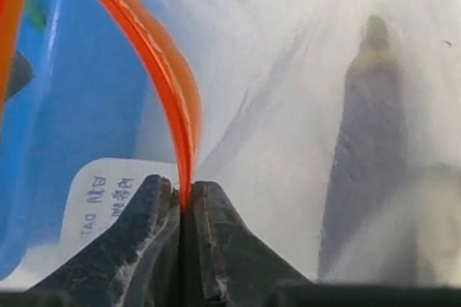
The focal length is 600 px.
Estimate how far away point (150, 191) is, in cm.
13.6
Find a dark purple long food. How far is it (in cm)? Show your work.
Location: (368, 175)
Edge pixels: (337, 143), (407, 155)
Size in the image = √((407 − 337)² + (155 − 143)²) = 71 px
Real size ≈ 4.3 cm
Depth = focal length × real size ÷ size in the image = 600 × 4.3 ÷ 71 = 36.3 cm
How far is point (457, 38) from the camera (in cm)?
35.4
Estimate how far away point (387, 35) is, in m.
0.38
